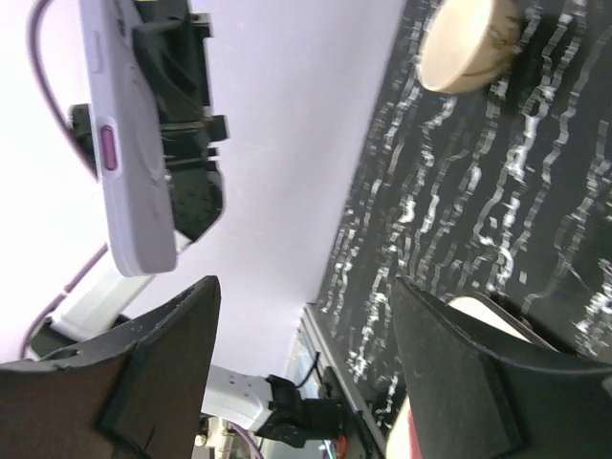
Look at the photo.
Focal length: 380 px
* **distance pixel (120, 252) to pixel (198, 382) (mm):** 72
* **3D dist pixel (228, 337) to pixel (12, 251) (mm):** 461
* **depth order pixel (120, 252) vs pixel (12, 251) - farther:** pixel (12, 251)
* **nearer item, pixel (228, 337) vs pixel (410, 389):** pixel (410, 389)
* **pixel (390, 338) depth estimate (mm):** 533
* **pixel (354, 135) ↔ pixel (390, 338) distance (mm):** 424
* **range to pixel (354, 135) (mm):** 770
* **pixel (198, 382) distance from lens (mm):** 115
